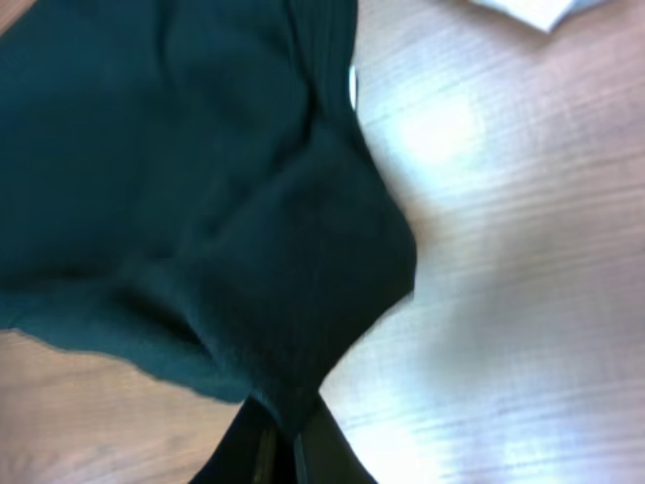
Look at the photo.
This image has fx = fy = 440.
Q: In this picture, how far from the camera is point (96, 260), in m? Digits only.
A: 0.416
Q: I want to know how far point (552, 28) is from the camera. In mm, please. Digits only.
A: 299
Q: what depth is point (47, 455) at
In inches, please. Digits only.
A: 19.1
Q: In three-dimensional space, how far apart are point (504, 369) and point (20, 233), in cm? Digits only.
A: 48.6
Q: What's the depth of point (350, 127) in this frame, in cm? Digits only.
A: 33.9
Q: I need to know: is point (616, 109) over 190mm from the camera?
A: yes
